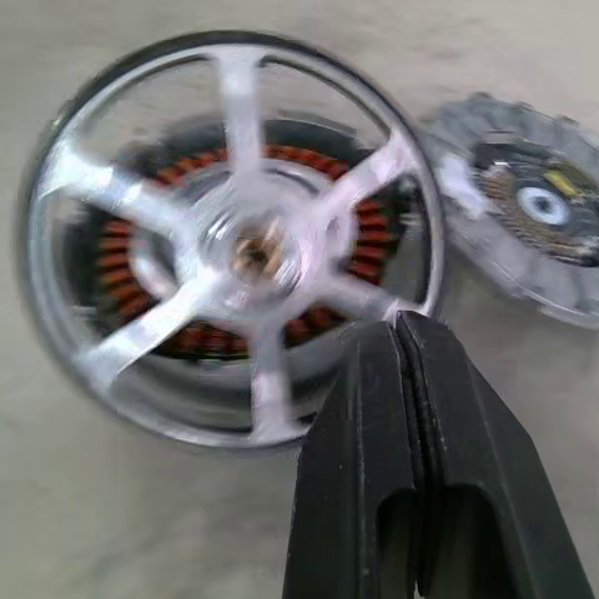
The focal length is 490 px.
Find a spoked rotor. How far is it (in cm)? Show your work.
Location: (202, 265)
Endpoints: (71, 373), (379, 91)
Size in the image = sqrt((379 - 71)^2 + (373 - 91)^2) = 418 px
Actual size: about 9.2 cm
Depth = focal length * actual size / size in the image = 490 * 9.2 / 418 = 10.8 cm
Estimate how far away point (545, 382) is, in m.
0.134
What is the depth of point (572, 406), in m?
0.130
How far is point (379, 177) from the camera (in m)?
0.118
